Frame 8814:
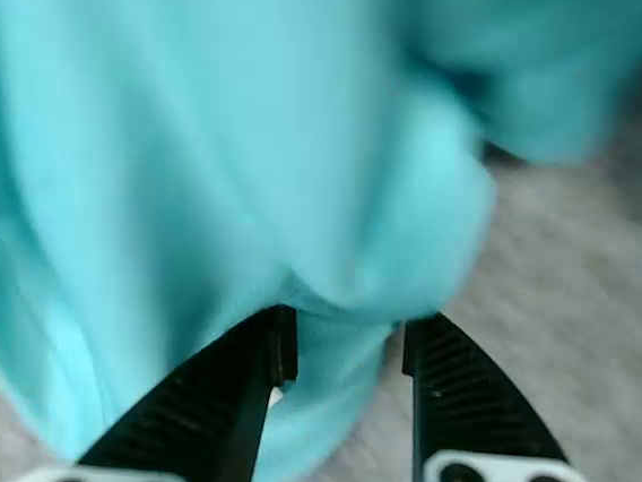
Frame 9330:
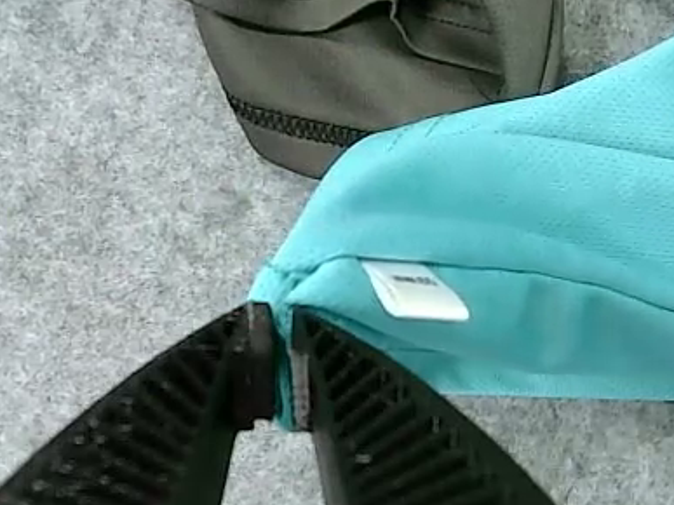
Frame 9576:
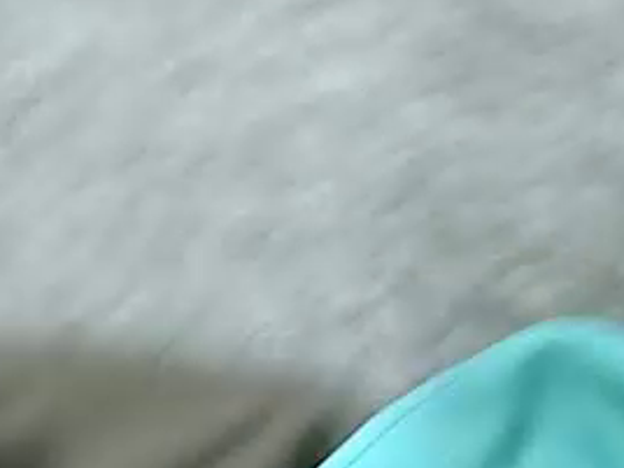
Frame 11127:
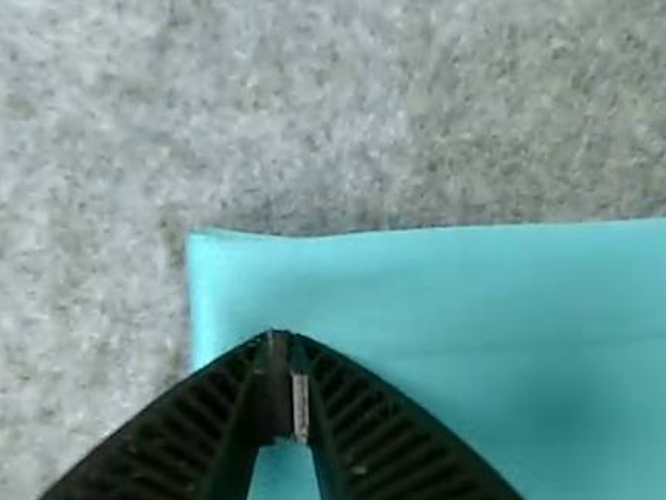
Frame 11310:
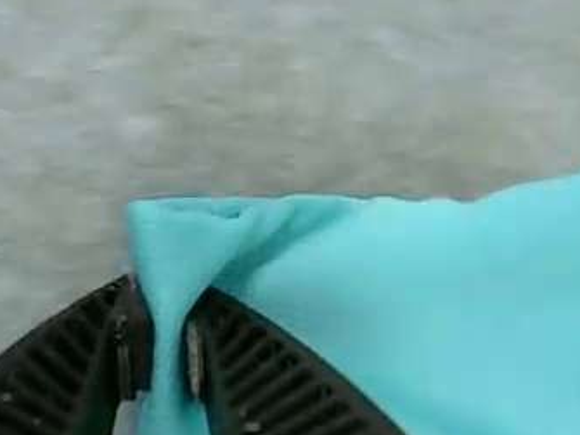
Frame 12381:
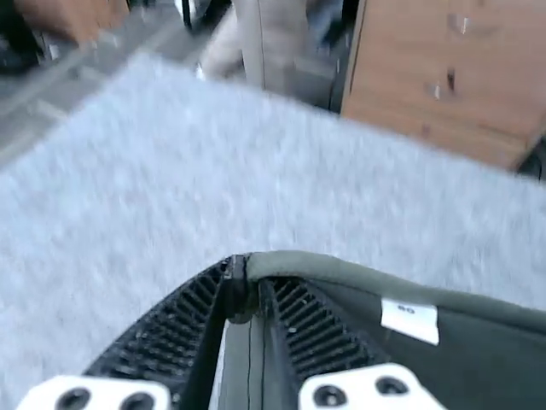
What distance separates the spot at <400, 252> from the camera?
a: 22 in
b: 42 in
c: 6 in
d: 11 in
d: 11 in
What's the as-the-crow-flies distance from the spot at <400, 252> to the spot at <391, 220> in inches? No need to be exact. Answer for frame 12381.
1 in
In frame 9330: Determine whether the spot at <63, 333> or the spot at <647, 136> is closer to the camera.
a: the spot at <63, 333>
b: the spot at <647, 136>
b: the spot at <647, 136>
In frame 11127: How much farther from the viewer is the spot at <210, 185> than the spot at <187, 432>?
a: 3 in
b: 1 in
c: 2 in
b: 1 in
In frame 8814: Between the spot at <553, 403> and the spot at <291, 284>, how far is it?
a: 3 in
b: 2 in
a: 3 in
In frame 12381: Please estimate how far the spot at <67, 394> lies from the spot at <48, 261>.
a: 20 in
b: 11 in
b: 11 in
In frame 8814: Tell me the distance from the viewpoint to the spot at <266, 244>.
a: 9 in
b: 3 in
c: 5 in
c: 5 in
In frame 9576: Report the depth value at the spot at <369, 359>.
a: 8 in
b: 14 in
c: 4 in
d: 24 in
a: 8 in
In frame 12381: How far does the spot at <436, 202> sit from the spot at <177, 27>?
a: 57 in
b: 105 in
a: 57 in
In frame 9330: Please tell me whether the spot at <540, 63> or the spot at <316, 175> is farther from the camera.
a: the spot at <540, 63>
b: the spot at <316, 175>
b: the spot at <316, 175>
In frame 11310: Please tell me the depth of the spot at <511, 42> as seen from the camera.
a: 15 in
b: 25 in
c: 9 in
a: 15 in
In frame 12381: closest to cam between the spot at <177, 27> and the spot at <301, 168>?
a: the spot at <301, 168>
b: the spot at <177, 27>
a: the spot at <301, 168>
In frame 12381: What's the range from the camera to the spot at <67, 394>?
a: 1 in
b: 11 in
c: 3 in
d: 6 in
c: 3 in
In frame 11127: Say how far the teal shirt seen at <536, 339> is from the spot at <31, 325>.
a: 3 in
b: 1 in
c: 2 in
a: 3 in
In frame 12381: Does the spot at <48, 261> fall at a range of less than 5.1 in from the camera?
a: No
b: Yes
a: No
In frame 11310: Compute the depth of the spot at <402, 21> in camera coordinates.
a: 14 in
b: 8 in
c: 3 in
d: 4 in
a: 14 in
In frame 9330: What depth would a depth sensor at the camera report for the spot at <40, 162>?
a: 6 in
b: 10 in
b: 10 in
